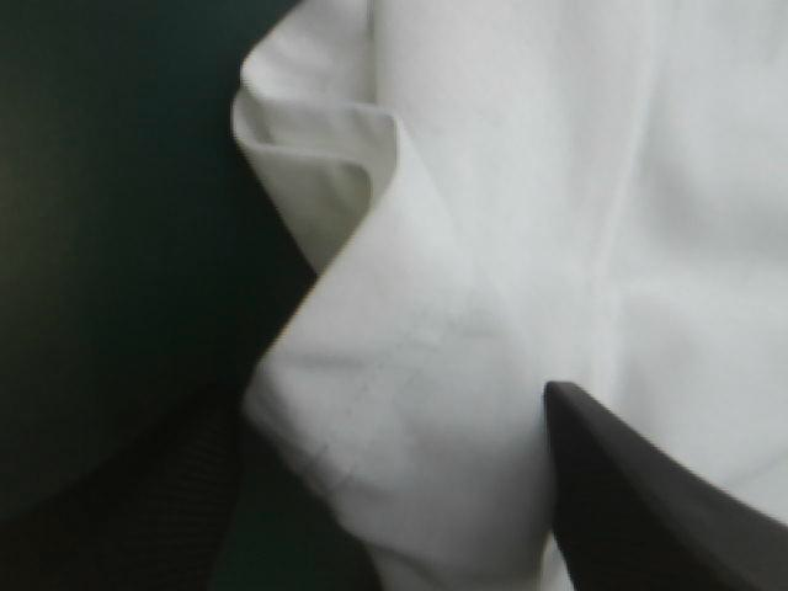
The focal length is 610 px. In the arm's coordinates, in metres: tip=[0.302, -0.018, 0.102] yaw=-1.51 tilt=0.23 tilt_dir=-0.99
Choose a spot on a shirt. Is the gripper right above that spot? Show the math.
Shirt: at (406, 368)
Where the gripper would land: (396, 425)
Offset right in the image ≈ -0.002 m
Offset up in the image ≈ 0.020 m
Image right, in the arm's axes = (cos(yaw), sin(yaw)) = (cos(-1.51), sin(-1.51)) = (0.061, -0.998)
Image up, in the arm's axes = (-sin(yaw), cos(yaw)) = (0.998, 0.061)
Move = offset right × image right + offset up × image up = -0.002 × (0.061, -0.998) + 0.020 × (0.998, 0.061) = (0.020, 0.003) m
Goal = tip + move = (0.302, -0.018) + (0.020, 0.003) = (0.322, -0.015) m
Length of the move = √(0.020² + 0.003²) = 0.02022 m
Lined up (within 0.02 m)? 0.02022 ≥ 0.02, so no
